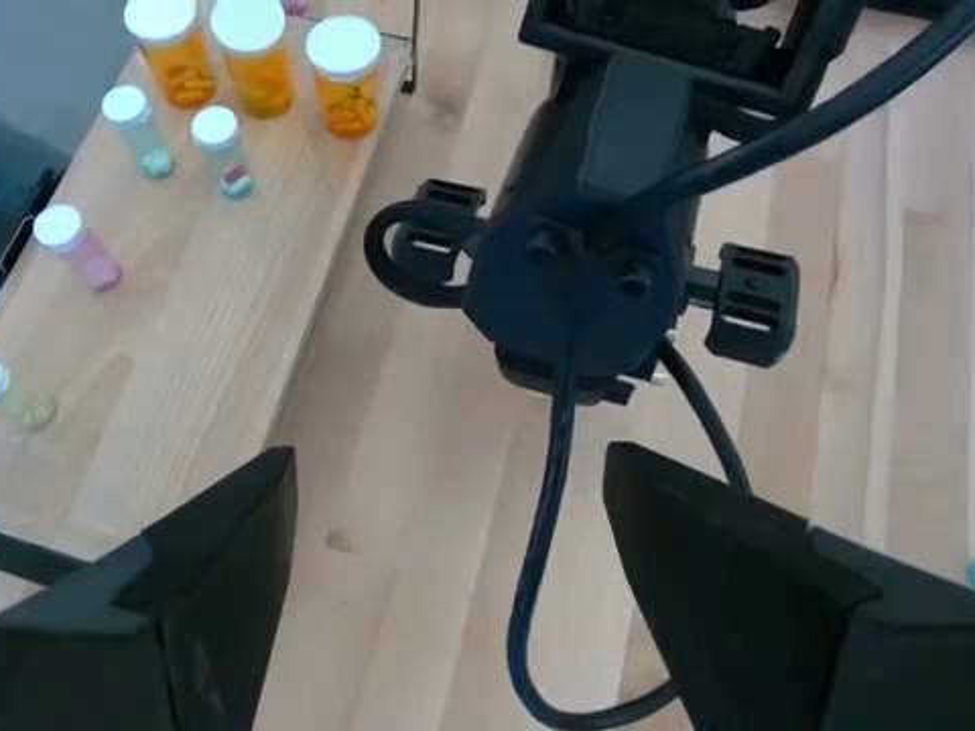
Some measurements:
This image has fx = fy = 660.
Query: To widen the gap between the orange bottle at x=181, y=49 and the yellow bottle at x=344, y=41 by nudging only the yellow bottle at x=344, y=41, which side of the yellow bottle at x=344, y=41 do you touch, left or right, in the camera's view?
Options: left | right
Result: left
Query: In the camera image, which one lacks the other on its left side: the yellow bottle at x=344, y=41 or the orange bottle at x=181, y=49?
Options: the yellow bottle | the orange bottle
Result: the orange bottle
